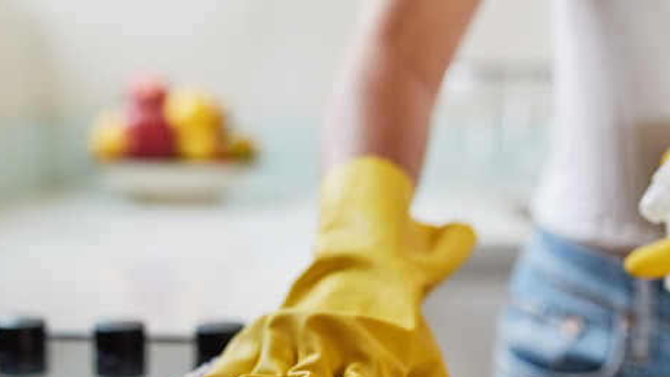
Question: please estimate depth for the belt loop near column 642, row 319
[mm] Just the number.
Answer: 1333

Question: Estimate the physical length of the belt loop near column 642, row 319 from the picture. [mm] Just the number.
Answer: 70

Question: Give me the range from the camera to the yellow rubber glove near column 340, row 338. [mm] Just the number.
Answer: 1051

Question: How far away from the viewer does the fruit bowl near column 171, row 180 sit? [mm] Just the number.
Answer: 2405

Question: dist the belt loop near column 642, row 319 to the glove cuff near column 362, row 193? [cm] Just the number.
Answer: 30.9

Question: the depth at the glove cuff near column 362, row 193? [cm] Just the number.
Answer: 118.0

